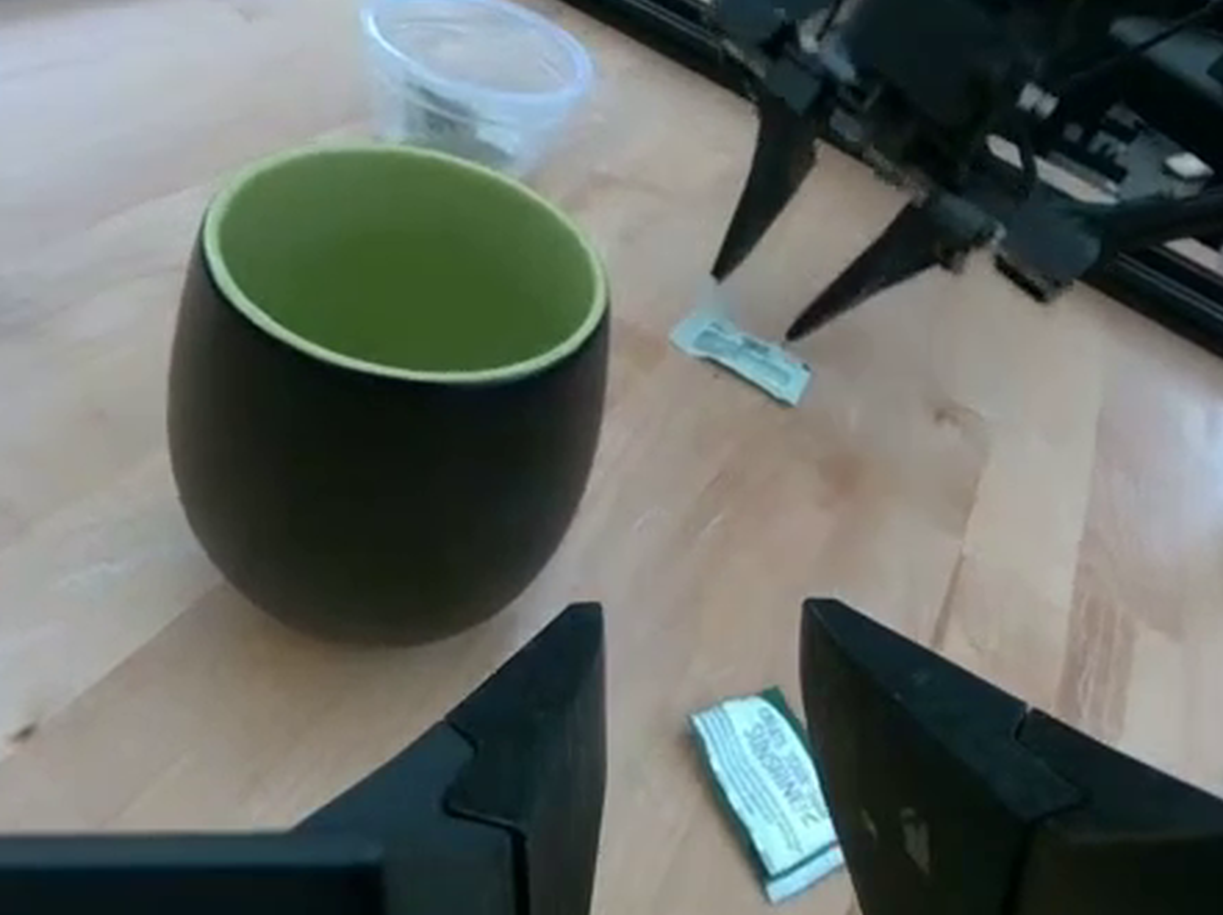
Query: How wide is the mug from the gripper's point of view, in centimetres?
Result: About 9.3 cm
Query: Which is nearer to us in this shot, the mug or the packet?
Result: The mug
